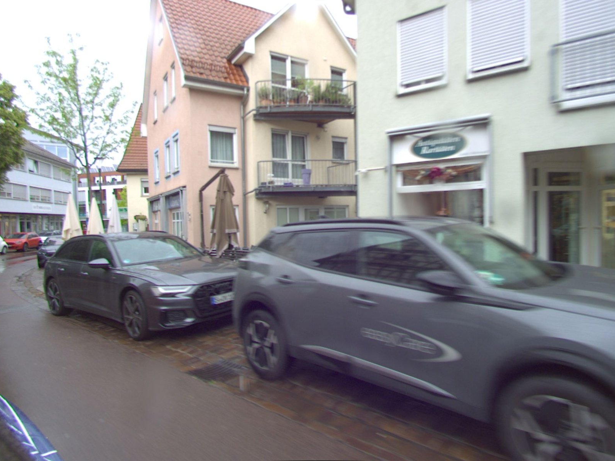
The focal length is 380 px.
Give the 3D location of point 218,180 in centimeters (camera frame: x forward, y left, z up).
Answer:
(1167, 269, 147)

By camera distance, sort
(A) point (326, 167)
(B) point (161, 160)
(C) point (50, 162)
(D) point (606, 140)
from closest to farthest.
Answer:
(D) point (606, 140), (A) point (326, 167), (B) point (161, 160), (C) point (50, 162)

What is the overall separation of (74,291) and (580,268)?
7134mm

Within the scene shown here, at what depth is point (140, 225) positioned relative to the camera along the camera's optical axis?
92.5 feet

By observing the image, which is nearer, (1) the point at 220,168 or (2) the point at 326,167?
(1) the point at 220,168

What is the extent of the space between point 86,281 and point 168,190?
1068cm

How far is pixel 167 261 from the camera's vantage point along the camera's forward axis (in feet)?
20.5

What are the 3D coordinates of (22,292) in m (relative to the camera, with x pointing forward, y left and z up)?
(11.08, 8.00, -1.69)

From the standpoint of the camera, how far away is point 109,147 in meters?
10.8

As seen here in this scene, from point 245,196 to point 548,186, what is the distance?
389 inches

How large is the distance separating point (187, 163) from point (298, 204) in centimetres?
427

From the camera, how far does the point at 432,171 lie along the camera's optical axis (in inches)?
281

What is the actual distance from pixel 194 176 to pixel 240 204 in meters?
1.89

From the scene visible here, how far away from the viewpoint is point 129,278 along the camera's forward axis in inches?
212

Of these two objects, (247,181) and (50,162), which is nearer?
(247,181)

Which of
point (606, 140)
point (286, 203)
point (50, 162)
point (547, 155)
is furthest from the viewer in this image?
point (50, 162)

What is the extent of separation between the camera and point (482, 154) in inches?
259

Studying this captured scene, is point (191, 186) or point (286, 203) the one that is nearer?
point (191, 186)

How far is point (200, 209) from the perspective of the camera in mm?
13085

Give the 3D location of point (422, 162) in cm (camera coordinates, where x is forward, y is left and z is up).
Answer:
(721, -219, 126)

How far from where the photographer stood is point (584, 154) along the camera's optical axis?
24.9ft

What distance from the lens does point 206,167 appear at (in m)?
13.6

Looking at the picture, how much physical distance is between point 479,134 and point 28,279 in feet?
51.3
